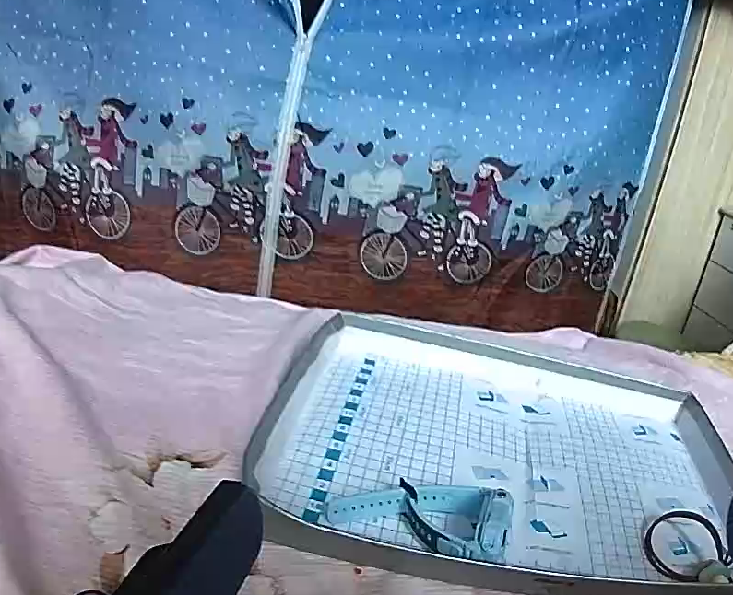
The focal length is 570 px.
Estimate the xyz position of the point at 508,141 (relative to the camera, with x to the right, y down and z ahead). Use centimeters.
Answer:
(26.0, -29.9, 102.3)

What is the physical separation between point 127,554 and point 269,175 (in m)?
0.84

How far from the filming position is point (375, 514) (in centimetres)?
33.4

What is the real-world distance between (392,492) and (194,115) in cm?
84.3

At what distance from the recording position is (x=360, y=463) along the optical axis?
0.38m

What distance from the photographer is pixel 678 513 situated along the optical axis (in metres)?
0.35

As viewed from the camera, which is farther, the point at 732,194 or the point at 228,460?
the point at 732,194

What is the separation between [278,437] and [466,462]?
0.443 ft

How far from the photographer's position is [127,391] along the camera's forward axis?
1.282ft

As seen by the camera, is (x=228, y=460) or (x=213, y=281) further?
(x=213, y=281)

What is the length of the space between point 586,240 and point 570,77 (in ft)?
1.20

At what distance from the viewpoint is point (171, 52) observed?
3.016 ft

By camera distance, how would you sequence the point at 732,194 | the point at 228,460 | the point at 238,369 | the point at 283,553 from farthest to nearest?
the point at 732,194 > the point at 238,369 > the point at 228,460 > the point at 283,553

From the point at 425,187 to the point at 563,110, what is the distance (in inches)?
12.21

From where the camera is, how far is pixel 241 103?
0.96 meters

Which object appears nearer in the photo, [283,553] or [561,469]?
[283,553]

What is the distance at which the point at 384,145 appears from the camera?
1.01m

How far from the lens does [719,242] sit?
1.20m

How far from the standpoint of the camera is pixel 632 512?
35.5cm

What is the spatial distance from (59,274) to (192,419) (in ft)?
0.72

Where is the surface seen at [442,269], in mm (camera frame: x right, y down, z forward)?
(149, -56, 1119)

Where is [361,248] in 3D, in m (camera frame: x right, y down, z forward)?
(-0.010, -0.094, 1.088)

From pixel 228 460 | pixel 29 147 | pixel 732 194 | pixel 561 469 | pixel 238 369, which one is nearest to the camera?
pixel 228 460
